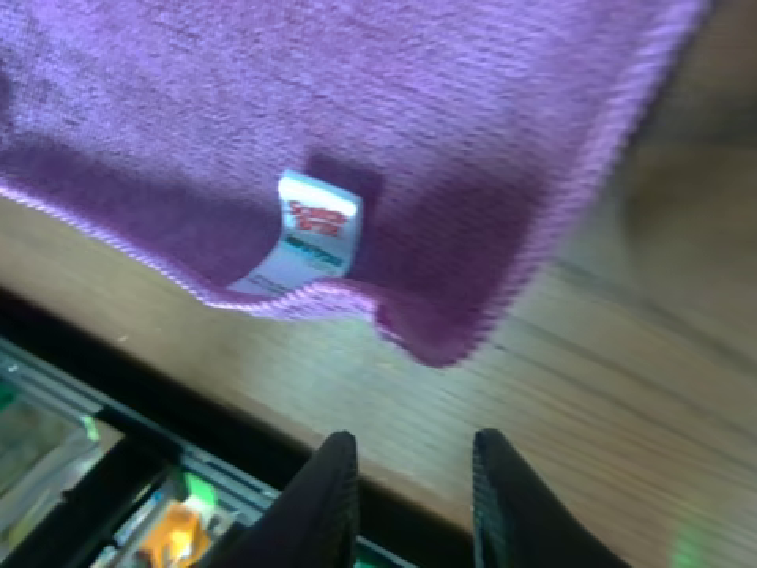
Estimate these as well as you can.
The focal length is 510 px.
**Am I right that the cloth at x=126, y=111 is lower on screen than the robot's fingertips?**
no

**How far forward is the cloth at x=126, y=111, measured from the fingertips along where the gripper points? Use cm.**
6.8 centimetres

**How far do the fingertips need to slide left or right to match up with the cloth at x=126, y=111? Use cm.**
left by 7.4 centimetres

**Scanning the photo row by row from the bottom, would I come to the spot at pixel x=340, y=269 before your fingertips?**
no

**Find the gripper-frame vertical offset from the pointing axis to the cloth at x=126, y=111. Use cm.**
up by 5.6 centimetres

